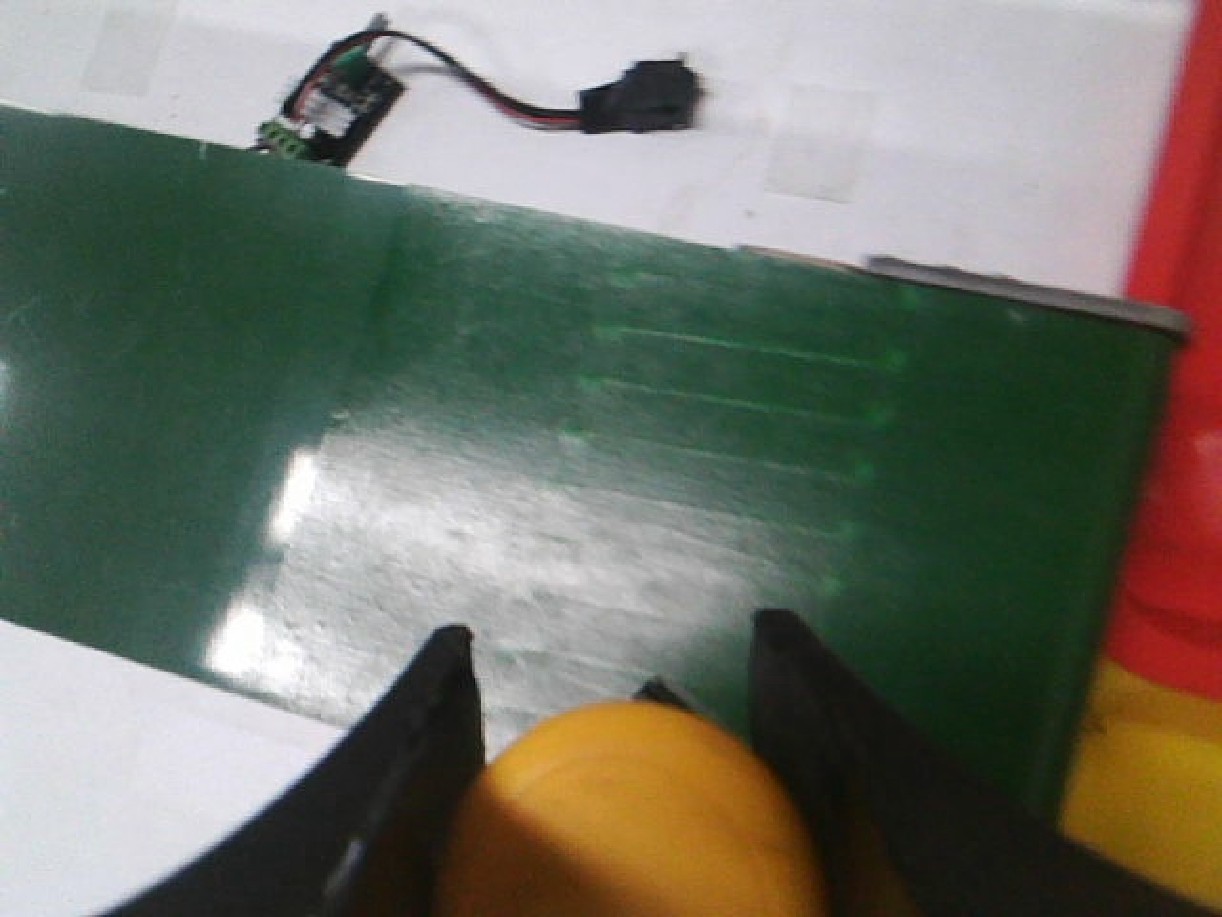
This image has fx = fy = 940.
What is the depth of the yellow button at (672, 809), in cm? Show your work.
Actual span ≈ 3.3 cm
Endpoints: (461, 809), (793, 809)
Span in pixels = 793 - 461 = 332 px
Distance = focal length · actual span / span in pixels = 940 · 3.3 / 332 = 9.3 cm
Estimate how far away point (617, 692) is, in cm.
23.1
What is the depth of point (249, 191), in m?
0.272
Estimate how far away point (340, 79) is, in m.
0.348
